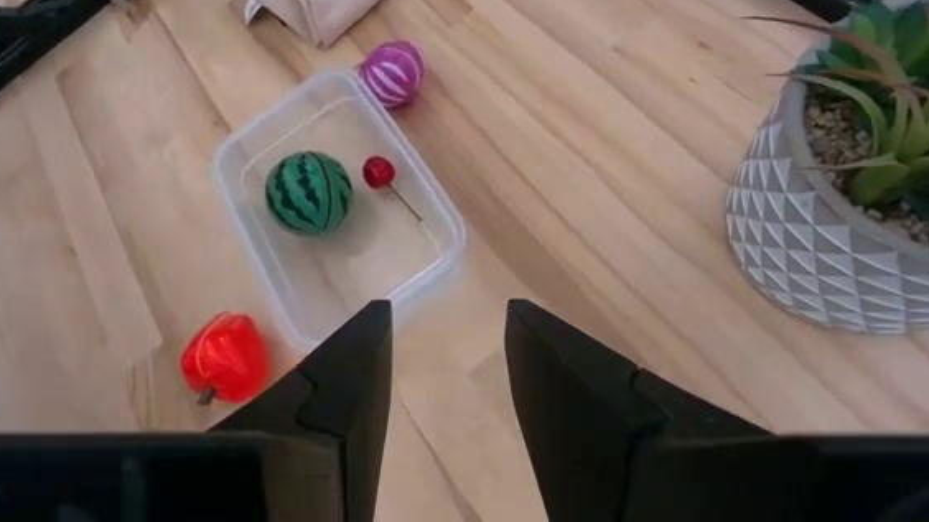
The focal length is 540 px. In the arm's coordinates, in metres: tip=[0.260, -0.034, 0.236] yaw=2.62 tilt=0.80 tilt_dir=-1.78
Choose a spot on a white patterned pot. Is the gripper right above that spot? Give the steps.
White patterned pot: pixel (844, 272)
Going straight down, the gripper lands at: (548, 408)
Offset right in the image ≈ 0.138 m
Offset up in the image ≈ 0.048 m
Image right, in the arm's axes = (cos(yaw), sin(yaw)) = (cos(2.62), sin(2.62)) = (-0.867, 0.498)
Image up, in the arm's axes = (-sin(yaw), cos(yaw)) = (-0.498, -0.867)
Move = offset right * image right + offset up * image up = 0.138 * (-0.867, 0.498) + 0.048 * (-0.498, -0.867) = (-0.144, 0.027) m
Goal = tip + move = (0.260, -0.034) + (-0.144, 0.027) = (0.116, -0.007) m
Length of the move = sqrt((-0.144)^2 + 0.027^2) = 0.147 m
Lined up (within 0.02 m)? 0.147 >= 0.02, so no
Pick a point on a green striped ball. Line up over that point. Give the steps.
Green striped ball: pixel (308, 183)
Going straight down, the gripper lands at: (548, 408)
Offset right in the image ≈ -0.141 m
Offset up in the image ≈ 0.145 m
Image right, in the arm's axes = (cos(yaw), sin(yaw)) = (cos(2.62), sin(2.62)) = (-0.867, 0.498)
Image up, in the arm's axes = (-sin(yaw), cos(yaw)) = (-0.498, -0.867)
Move = offset right * image right + offset up * image up = -0.141 * (-0.867, 0.498) + 0.145 * (-0.498, -0.867) = (0.050, -0.196) m
Goal = tip + move = (0.260, -0.034) + (0.050, -0.196) = (0.310, -0.230) m
Length of the move = sqrt(0.050^2 + (-0.196)^2) = 0.202 m
Already lined up (within 0.02 m)? 0.202 >= 0.02, so no
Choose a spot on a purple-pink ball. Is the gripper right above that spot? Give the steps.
Purple-pink ball: pixel (394, 66)
Going straight down, the gripper lands at: (548, 408)
Offset right in the image ≈ -0.086 m
Offset up in the image ≈ 0.244 m
Image right, in the arm's axes = (cos(yaw), sin(yaw)) = (cos(2.62), sin(2.62)) = (-0.867, 0.498)
Image up, in the arm's axes = (-sin(yaw), cos(yaw)) = (-0.498, -0.867)
Move = offset right * image right + offset up * image up = -0.086 * (-0.867, 0.498) + 0.244 * (-0.498, -0.867) = (-0.047, -0.254) m
Goal = tip + move = (0.260, -0.034) + (-0.047, -0.254) = (0.213, -0.288) m
Length of the move = sqrt((-0.047)^2 + (-0.254)^2) = 0.258 m
Lined up (within 0.02 m)? 0.258 >= 0.02, so no
